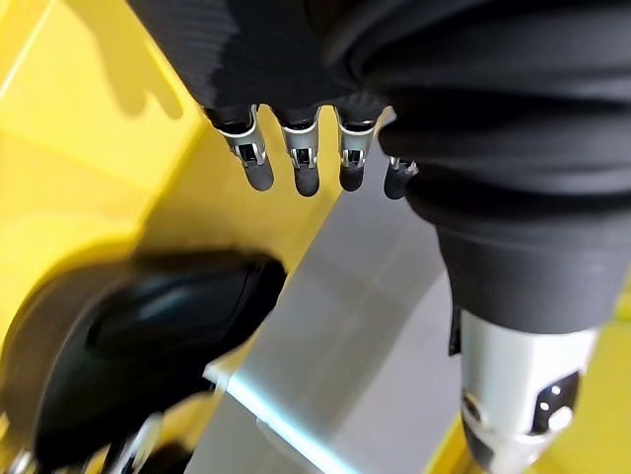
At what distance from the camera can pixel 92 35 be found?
0.141 meters

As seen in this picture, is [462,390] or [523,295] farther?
[462,390]

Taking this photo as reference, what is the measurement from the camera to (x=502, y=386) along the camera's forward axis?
71mm

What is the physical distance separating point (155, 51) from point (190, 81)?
0.114m

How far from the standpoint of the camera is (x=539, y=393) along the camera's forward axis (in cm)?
6.9

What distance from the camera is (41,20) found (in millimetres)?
124

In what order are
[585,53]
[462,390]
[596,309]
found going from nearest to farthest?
[585,53] < [596,309] < [462,390]

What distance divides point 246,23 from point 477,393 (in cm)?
9.9

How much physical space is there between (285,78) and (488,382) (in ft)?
0.297

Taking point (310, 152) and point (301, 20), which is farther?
point (310, 152)

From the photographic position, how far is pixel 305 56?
7.2cm

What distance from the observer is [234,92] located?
0.088 meters

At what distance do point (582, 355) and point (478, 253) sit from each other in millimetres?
33

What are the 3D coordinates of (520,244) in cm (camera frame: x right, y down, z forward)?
(3.2, -0.2, 5.1)

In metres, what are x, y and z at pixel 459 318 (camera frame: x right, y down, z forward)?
(0.033, 0.015, 0.074)

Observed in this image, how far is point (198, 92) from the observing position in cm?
9.0

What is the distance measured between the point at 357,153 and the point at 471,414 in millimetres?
129

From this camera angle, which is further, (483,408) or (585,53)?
(483,408)

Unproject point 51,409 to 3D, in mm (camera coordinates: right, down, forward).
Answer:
(-186, 106, 211)

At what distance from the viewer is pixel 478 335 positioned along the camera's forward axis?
0.071 m

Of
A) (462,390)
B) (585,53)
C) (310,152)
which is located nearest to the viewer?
(585,53)

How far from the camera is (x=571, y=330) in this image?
6.0 cm
